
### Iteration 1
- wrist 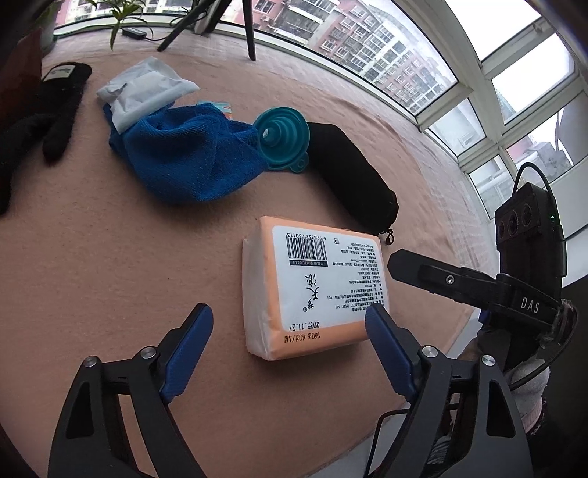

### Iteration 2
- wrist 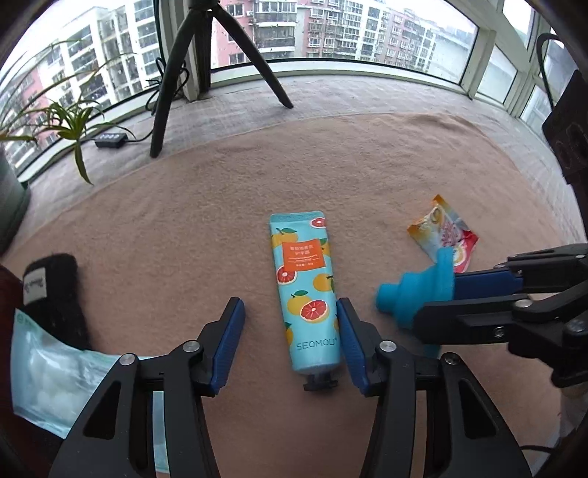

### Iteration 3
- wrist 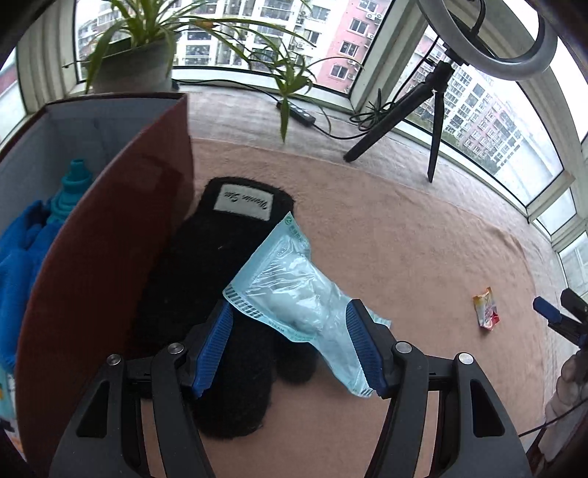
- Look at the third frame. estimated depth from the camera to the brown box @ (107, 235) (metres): 0.077
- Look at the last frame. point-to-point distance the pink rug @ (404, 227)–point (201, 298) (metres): 0.228
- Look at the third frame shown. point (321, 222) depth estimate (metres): 0.214
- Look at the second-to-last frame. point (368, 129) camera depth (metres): 0.232
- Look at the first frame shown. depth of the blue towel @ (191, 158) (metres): 0.130
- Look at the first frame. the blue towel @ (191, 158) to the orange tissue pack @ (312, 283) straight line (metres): 0.111
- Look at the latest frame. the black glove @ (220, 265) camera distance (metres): 0.142
